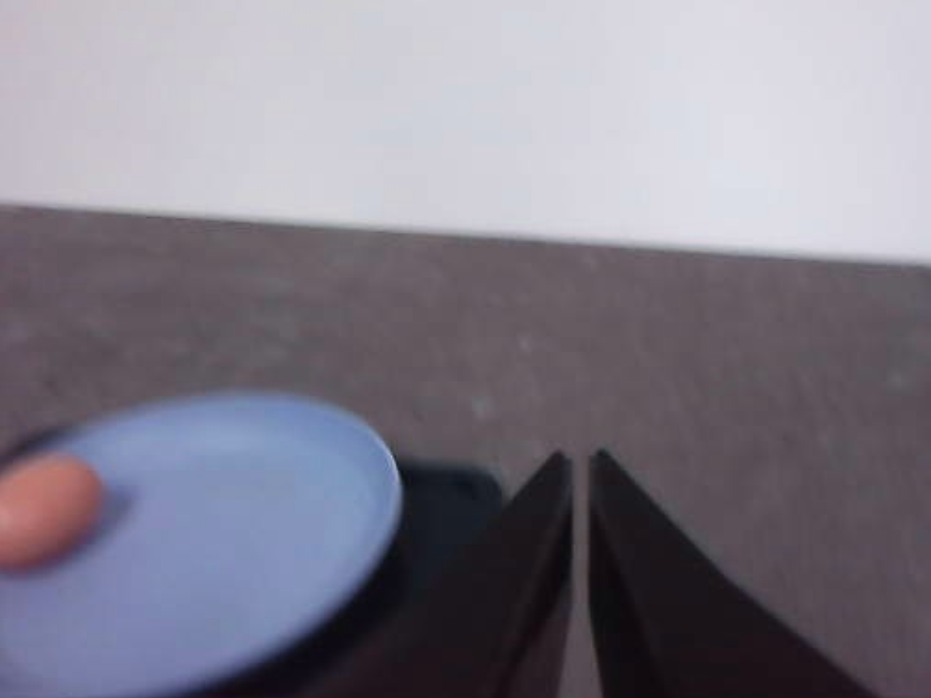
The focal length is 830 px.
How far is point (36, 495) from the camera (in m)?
0.37
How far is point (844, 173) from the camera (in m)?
0.73
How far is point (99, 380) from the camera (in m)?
0.54
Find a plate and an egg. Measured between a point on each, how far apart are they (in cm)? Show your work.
Plate: at (250, 513), depth ≈ 41.9 cm
Egg: at (36, 510), depth ≈ 36.7 cm
Offset across the image ≈ 7.5 cm
Depth offset = 41.9 - 36.7 = 5.2 cm
Distance = sqrt(offset across the image^2 + depth offset^2) = sqrt(7.5^2 + 5.2^2) = 9.1 cm
